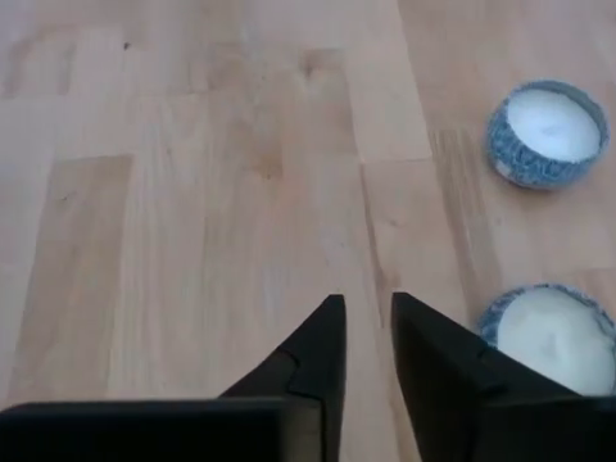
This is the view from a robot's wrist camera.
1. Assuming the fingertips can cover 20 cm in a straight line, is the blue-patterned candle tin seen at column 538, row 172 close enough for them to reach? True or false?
True.
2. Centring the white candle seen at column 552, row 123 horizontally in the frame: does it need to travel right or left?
Left.
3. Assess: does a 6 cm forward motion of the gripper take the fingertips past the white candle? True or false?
False.
